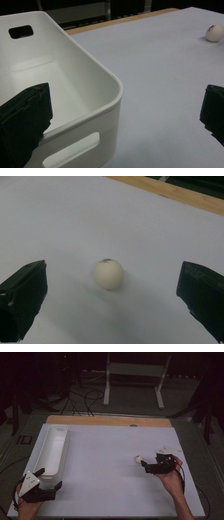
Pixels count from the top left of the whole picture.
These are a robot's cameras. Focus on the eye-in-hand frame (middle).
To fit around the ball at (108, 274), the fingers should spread 1.6in.
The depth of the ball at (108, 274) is 7.4in.
